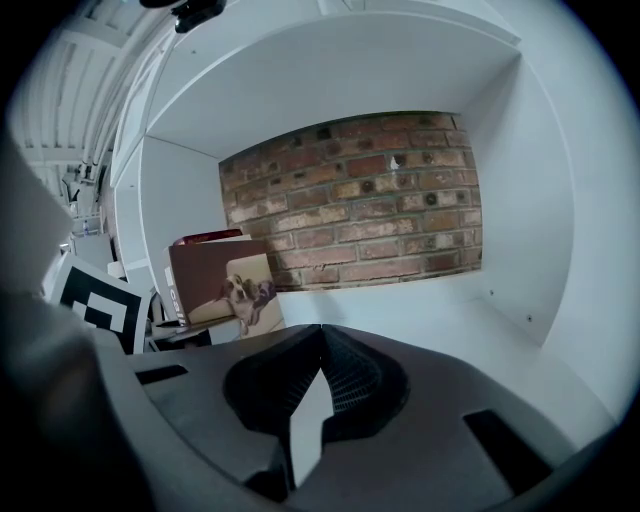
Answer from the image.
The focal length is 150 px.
Q1. Tell me how much more distant the surface at x=392, y=281 is than the surface at x=245, y=351.
A1. The gap is 35.4cm.

Q2. Where along the depth axis is the surface at x=428, y=180, counting from the camera?
A2. The camera is 34.0cm from the surface at x=428, y=180.

Q3. At what distance from the camera does the surface at x=427, y=249 appear?
A3. Somewhere near 37.9cm.

Q4. Estimate the camera's range to the surface at x=448, y=350.
A4. Looks like 33.8cm.

Q5. Estimate how far from the lens the surface at x=309, y=282 is.
A5. 46.9cm from the camera.

Q6. Let me check the distance from the surface at x=245, y=351 to the surface at x=358, y=169.
A6. It comes to 43.7cm.

Q7. distance the surface at x=427, y=249 and the surface at x=428, y=180
A7. Looks like 19.3cm.

Q8. What's the depth of the surface at x=358, y=169 in this frame?
A8. Maybe 37.3cm.

